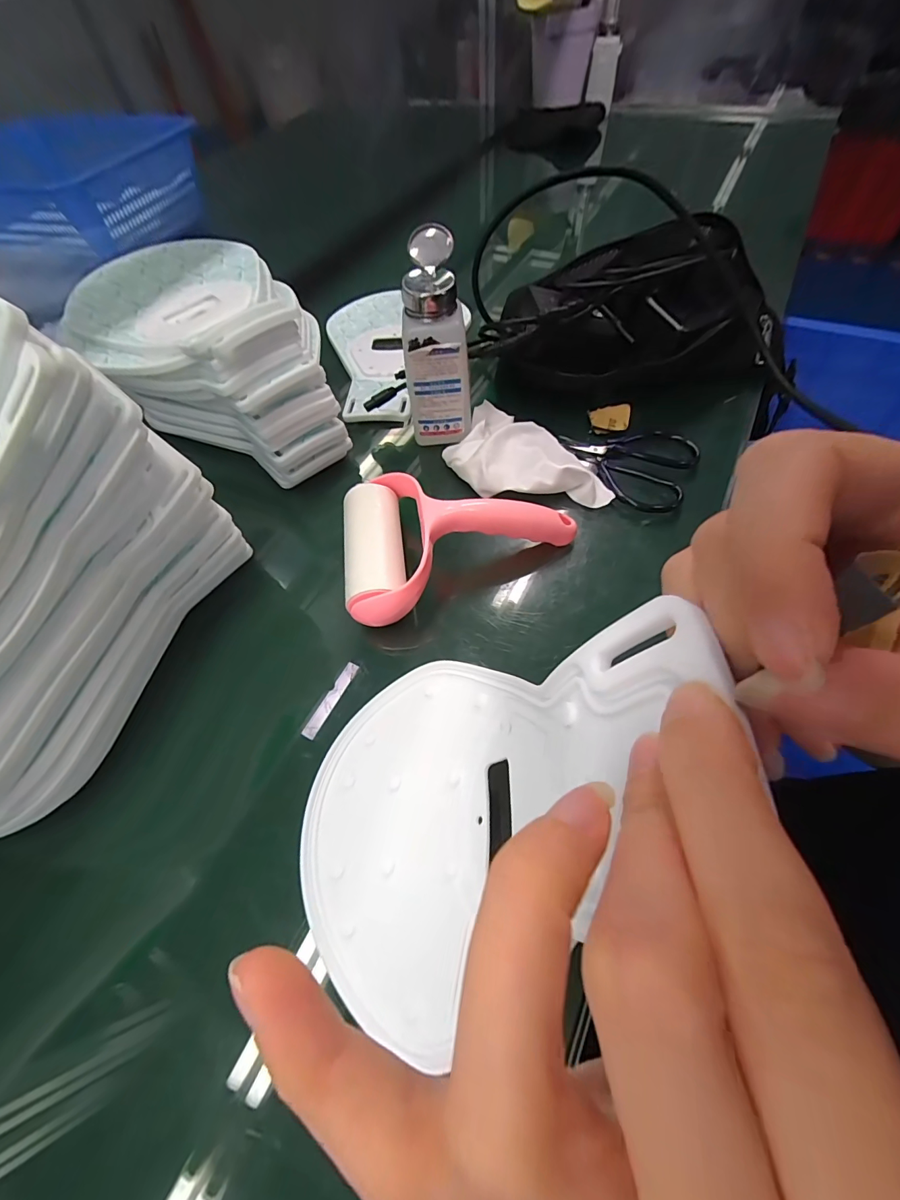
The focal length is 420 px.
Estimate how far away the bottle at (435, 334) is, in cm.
35.6
